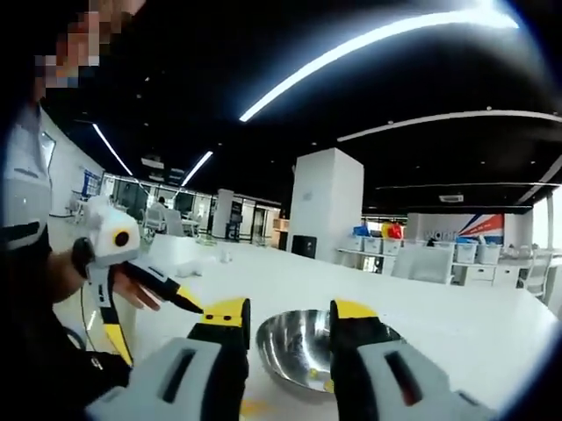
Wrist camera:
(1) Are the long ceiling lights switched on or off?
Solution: switched on
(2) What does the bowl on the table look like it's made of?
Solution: shiny metal
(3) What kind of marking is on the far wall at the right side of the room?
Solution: It has a bold graphic with slanted red and blue shapes on a pale background.
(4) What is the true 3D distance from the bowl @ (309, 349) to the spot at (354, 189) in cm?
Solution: 343 cm.
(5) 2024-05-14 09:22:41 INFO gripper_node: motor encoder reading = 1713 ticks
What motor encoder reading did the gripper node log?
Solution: 1713 ticks
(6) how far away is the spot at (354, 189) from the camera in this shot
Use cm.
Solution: 337 cm.
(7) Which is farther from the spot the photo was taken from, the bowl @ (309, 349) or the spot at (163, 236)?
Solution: The spot at (163, 236).
